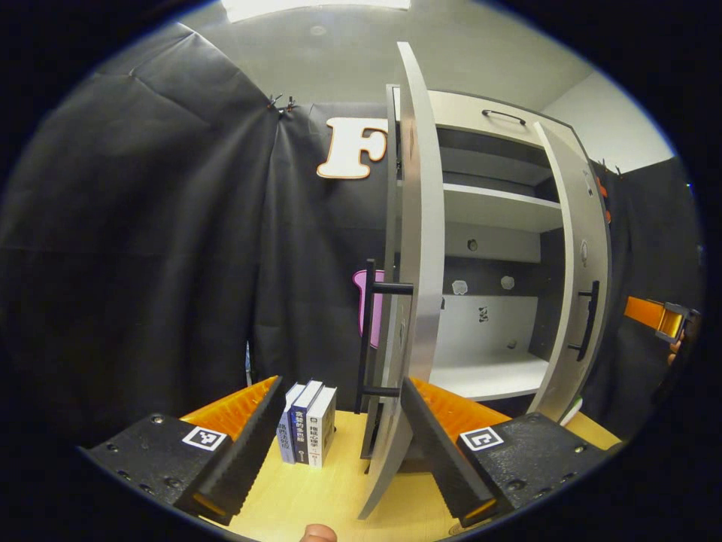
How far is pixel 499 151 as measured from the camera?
45.2 cm

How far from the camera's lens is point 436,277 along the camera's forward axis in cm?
13.9

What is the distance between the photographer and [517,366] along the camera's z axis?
496 mm

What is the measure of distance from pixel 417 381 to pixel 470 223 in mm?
618

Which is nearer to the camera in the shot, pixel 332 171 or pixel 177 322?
pixel 177 322

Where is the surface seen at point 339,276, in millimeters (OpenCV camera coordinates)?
(-66, 20, 744)

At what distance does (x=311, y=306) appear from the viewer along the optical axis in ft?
2.462

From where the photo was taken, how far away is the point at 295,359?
748 mm

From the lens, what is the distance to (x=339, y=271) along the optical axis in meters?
0.743

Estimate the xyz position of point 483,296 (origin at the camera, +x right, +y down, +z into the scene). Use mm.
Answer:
(356, 81, 631)

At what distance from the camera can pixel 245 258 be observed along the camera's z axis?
24.35 inches

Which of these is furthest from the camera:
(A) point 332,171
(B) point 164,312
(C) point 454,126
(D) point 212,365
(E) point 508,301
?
(A) point 332,171

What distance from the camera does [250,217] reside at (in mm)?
624

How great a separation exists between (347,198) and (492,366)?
70.0cm

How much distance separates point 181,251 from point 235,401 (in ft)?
1.435

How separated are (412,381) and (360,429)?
792mm

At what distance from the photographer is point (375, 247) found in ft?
2.363

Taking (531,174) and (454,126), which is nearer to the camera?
(454,126)

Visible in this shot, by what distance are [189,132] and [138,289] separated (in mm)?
393

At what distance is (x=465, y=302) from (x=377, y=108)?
0.816 m

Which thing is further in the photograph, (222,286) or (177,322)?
(222,286)

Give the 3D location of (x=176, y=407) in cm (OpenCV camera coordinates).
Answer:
(-40.0, 34.3, 32.6)

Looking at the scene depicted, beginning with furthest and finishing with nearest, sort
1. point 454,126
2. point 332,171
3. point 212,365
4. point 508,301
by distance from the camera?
1. point 332,171
2. point 508,301
3. point 212,365
4. point 454,126
